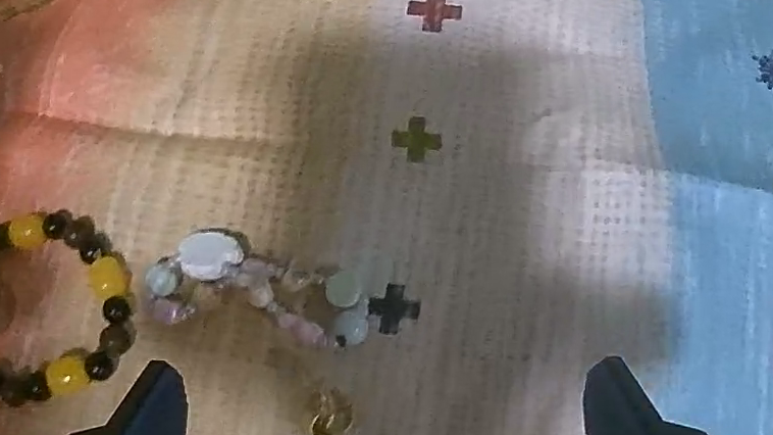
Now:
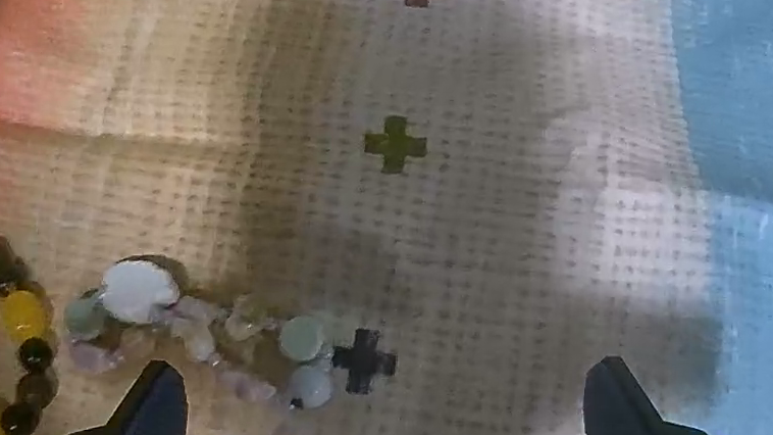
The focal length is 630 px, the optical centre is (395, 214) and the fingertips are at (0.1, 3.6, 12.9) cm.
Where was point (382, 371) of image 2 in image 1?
[409, 316]
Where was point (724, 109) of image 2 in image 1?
[688, 109]
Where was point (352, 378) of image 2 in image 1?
[384, 322]
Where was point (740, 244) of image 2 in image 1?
[699, 213]
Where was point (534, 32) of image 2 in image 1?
[529, 51]
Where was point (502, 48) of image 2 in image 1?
[502, 64]
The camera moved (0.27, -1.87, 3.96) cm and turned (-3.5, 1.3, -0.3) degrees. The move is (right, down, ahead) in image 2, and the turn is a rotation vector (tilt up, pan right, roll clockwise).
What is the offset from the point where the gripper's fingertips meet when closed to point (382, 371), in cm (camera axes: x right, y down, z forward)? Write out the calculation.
Same point in image 1: (409, 316)
Lens distortion: small
Corrected for the turn = (409, 316) rotated by (3.5, -1.3, 0.3) degrees = (394, 277)
Shift in y = 277 - 371 = -94 px
Pixels from centre = 277 - 214 = 63 px
Depth = (focal length * move down - pixels from centre * move ahead) / shift = (630 * (-1.87) - 63 * 3.96) / (-94) = (-1178.1 - 249.48) / (-94) = -1427.58 / (-94) = 15.2 cm
Right of the camera = (x - centre x) * depth / focal length = (382 - 395) * 15.2 / 630 = -0.3 cm
Down from the camera = (y - centre y) * depth / focal length = (371 - 214) * 15.2 / 630 = 3.8 cm
From the fingertips = (right, down, depth) - fingertips = (-0.3, 3.8, 15.2) - (0.1, 3.6, 12.9) = (-0.4, 0.2, 2.3) cm
Would closing now pinch that exact spot? no
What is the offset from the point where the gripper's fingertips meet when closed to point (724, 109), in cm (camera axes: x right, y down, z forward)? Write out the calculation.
Same point in image 1: (688, 109)
Lens distortion: too large to triangulate
Depth: about 16.9 cm
Right of the camera: about 9.9 cm
Down from the camera: about -3.1 cm
From the fingertips = (right, down, depth) - fingertips = (9.9, -3.1, 16.9) - (0.1, 3.6, 12.9) = (9.8, -6.7, 4.0) cm
Would closing now pinch that exact spot? no
